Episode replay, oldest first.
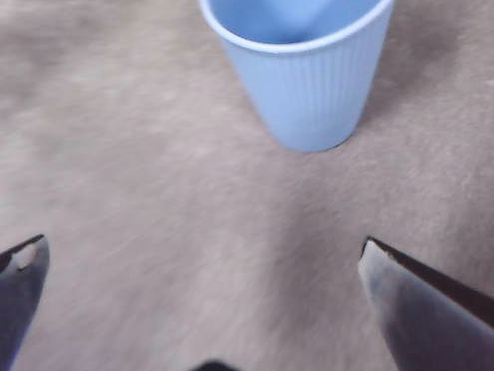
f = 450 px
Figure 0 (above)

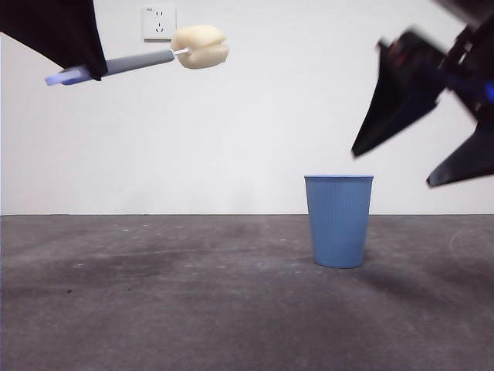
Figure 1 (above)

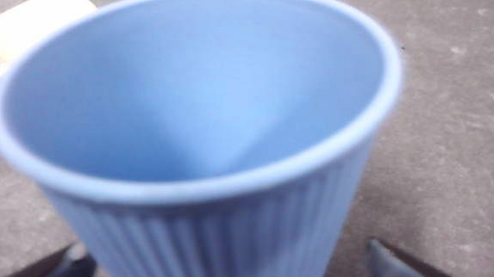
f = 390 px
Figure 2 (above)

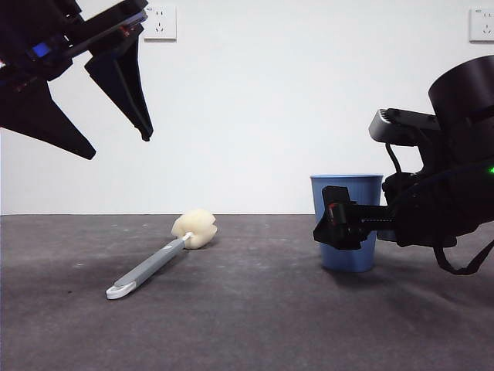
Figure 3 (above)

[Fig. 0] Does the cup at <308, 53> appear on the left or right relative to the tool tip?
right

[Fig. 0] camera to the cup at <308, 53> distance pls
17.2 cm

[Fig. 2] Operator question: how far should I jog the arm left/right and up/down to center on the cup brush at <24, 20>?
left 14.0 cm and up 7.1 cm

